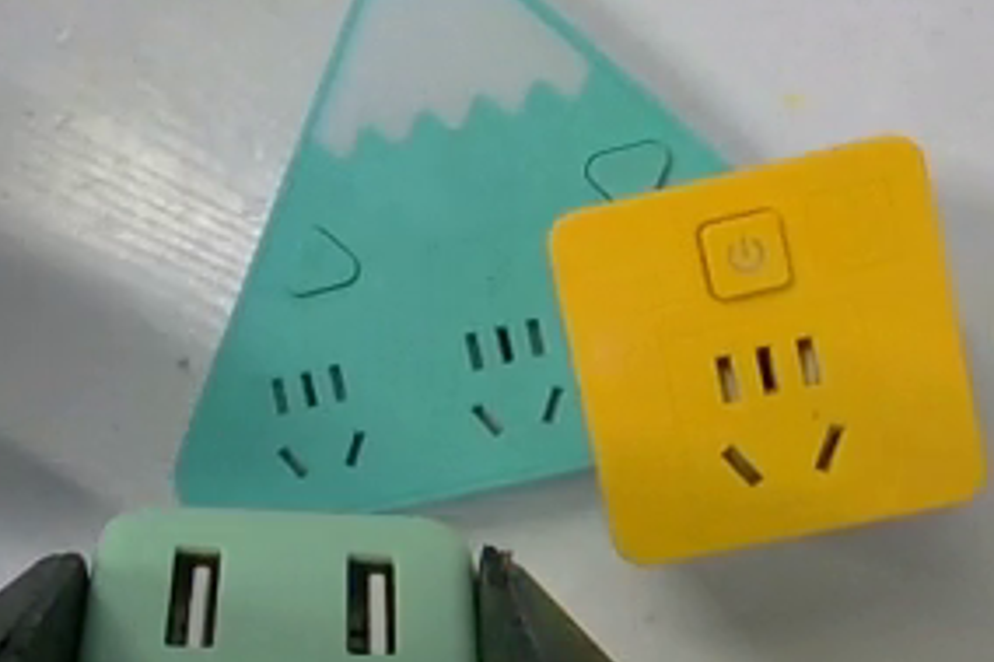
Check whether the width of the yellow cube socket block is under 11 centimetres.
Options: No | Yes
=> Yes
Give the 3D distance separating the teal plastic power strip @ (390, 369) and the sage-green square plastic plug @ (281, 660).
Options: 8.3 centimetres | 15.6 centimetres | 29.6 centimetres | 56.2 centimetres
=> 15.6 centimetres
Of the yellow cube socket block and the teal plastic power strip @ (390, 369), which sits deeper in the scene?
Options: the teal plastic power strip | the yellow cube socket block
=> the teal plastic power strip
